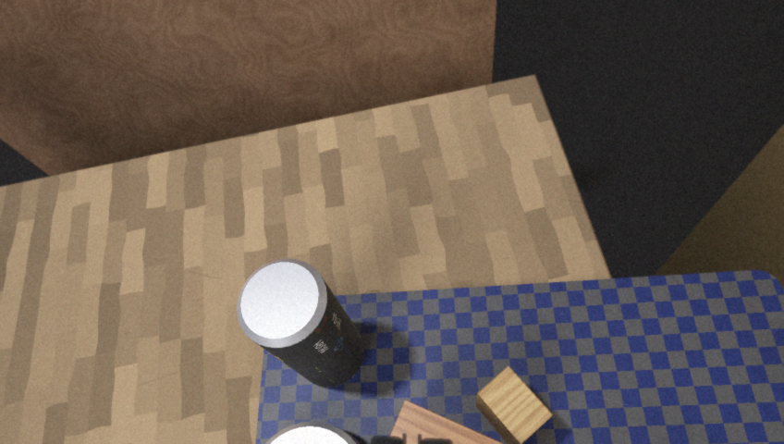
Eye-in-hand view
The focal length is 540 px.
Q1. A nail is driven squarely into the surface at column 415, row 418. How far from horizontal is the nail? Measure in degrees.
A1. 90

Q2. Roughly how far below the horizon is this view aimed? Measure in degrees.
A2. 62

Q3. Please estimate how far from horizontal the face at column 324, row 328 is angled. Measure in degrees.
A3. 90

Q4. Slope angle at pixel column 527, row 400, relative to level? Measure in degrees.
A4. 0

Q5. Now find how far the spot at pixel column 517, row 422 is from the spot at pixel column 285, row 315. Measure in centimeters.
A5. 15.6

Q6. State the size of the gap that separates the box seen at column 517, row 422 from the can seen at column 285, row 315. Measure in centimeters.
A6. 9.0

